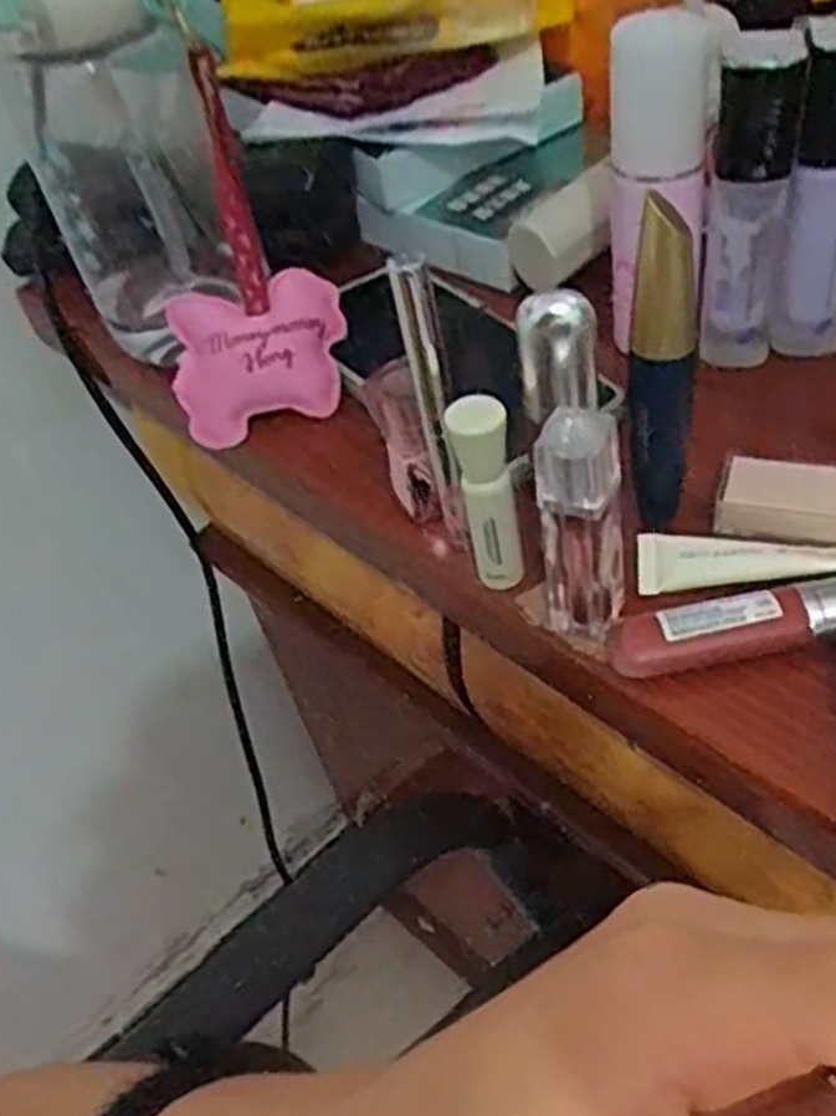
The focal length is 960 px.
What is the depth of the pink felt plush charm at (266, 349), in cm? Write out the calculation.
Endpoints: (174, 378), (344, 338)
True span ≈ 7.6 cm
Span in pixels = √((344 - 174)² + (378 - 338)²) = 175 px
Distance = focal length · true span / span in pixels = 960 · 7.6 / 175 = 41.7 cm
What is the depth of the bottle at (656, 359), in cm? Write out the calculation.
Endpoints: (669, 201), (654, 532)
True span ≈ 11.1 cm
Span in pixels = √((669 - 654)² + (532 - 201)²) = 331 px
Distance = focal length · true span / span in pixels = 960 · 11.1 / 331 = 32.2 cm
